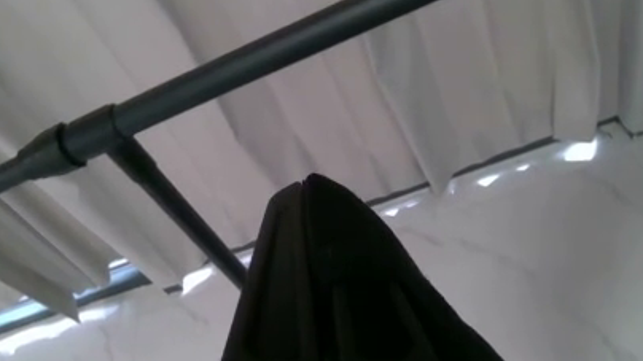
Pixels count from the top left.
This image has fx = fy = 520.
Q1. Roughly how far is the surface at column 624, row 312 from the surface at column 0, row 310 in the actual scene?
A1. around 2020 millimetres

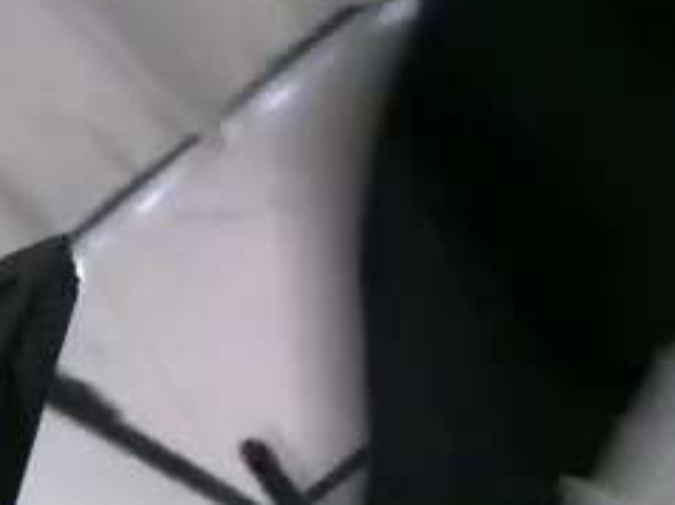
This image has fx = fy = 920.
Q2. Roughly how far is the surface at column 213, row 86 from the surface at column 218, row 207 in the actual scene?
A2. around 225 millimetres

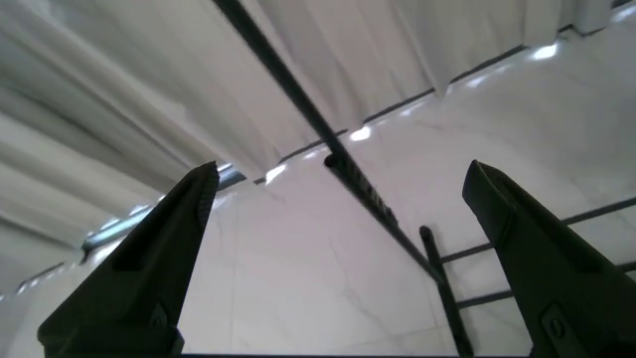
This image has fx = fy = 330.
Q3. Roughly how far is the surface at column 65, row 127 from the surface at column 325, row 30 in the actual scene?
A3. around 1045 millimetres

